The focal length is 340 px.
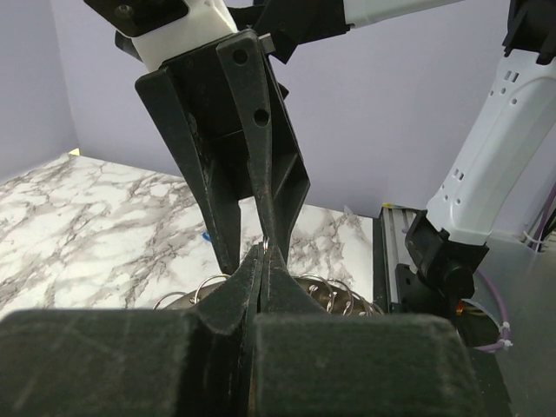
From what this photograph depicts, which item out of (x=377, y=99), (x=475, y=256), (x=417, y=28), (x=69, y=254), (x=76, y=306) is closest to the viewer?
(x=475, y=256)

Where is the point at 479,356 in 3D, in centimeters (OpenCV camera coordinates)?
(25.3, 18.2, 42.6)

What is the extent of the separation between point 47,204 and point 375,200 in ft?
2.101

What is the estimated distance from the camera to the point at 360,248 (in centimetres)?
60.3

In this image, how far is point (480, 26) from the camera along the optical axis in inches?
21.63

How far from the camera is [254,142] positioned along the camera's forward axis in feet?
0.587

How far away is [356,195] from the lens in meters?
0.747

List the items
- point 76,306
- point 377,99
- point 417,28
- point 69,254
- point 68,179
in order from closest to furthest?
1. point 76,306
2. point 69,254
3. point 417,28
4. point 377,99
5. point 68,179

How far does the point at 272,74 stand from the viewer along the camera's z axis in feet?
0.638

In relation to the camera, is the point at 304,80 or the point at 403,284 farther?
the point at 304,80

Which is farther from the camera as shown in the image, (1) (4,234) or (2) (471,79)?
(2) (471,79)

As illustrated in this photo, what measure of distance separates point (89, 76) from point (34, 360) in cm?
86.9

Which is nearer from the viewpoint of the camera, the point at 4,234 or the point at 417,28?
the point at 4,234

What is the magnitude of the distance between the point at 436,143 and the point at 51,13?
2.667 feet

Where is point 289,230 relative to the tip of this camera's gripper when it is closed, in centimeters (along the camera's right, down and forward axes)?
(1.2, -0.8, 5.0)

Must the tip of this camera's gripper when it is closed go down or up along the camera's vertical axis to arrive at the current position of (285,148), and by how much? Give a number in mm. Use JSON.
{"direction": "up", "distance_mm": 59}

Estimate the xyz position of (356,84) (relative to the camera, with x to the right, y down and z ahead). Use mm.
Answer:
(142, -239, 633)

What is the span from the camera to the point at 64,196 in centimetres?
63.0

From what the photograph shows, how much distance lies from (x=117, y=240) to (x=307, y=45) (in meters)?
0.472

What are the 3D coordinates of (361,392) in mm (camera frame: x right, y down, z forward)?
(7, 16, 29)

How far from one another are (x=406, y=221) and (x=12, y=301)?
0.665 meters

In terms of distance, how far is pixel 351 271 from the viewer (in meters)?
0.545

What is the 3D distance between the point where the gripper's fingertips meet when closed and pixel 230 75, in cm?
9.5

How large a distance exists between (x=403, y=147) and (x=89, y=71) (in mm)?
688

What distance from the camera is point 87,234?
21.46 inches

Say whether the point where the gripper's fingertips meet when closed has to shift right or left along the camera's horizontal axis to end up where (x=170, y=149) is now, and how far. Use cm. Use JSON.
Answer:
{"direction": "left", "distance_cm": 5.5}

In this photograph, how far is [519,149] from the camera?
0.329 metres
